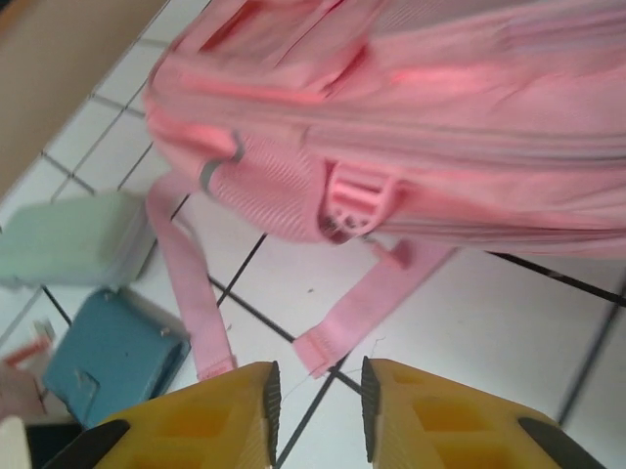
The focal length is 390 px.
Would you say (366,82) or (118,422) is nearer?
(118,422)

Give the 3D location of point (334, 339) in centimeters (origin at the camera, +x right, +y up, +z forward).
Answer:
(1.2, -5.8, 22.1)

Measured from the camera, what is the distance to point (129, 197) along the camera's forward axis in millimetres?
313

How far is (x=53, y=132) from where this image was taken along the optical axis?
1.708ft

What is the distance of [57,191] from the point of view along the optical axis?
44.3 cm

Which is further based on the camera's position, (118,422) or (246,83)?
(246,83)

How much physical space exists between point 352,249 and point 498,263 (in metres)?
0.083

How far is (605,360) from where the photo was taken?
0.166m

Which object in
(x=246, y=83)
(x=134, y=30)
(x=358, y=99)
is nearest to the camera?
(x=358, y=99)

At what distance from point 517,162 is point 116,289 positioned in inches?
11.62

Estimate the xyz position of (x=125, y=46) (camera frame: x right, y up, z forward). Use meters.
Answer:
(-0.270, 0.278, 0.552)

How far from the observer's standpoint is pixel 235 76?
0.229 meters

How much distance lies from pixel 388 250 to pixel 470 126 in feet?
0.311

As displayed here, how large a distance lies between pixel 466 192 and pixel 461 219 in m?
0.012

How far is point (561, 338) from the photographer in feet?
0.579

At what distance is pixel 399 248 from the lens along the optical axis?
0.746 feet

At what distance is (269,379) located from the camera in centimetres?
8.1
